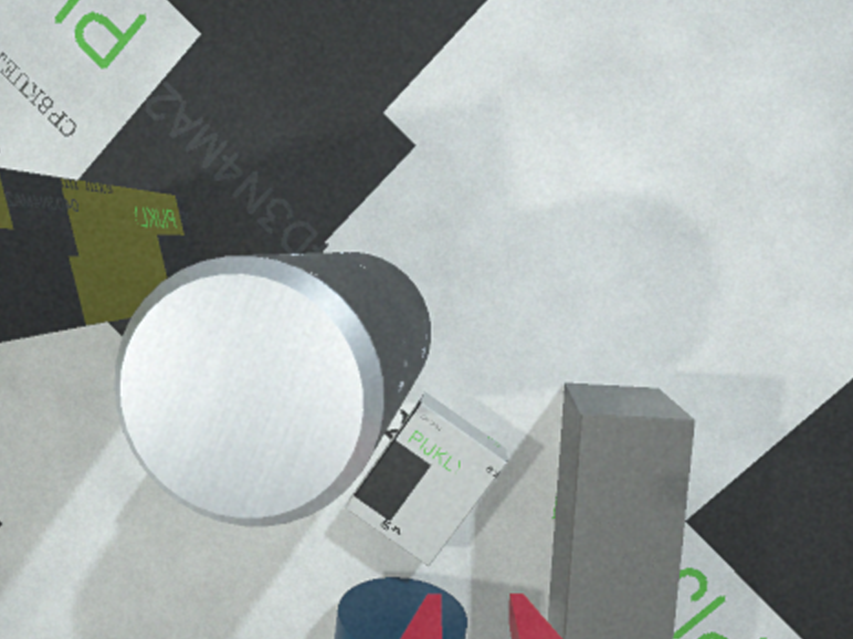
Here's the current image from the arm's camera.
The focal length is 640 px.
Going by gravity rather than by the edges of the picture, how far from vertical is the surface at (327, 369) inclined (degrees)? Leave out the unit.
90
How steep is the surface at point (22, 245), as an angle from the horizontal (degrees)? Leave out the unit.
90
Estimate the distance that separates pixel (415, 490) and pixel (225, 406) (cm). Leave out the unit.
12.3
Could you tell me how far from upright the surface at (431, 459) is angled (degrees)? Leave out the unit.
90
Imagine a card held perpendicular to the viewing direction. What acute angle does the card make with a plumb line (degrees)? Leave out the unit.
81
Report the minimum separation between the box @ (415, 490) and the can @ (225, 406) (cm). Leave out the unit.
0.6
